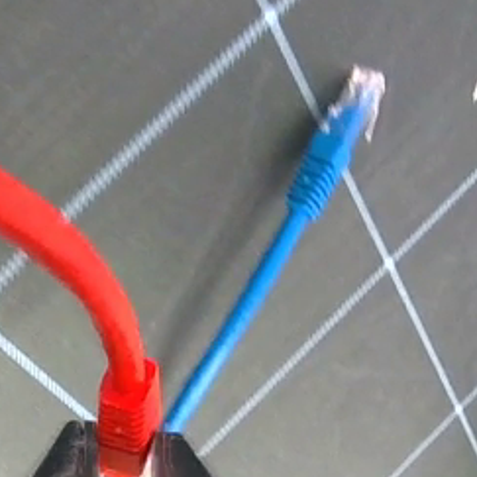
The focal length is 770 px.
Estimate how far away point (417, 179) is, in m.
0.25
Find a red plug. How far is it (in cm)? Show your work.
Pixel: (128, 421)
Edges: (97, 436), (154, 436)
Size in the image = 154 − 97 = 57 px
Actual size ≈ 1.0 cm
Distance from the camera = focal length × actual size ÷ size in the image = 770 × 1.0 ÷ 57 = 13.5 cm
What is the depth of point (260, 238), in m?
0.23
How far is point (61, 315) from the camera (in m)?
0.21
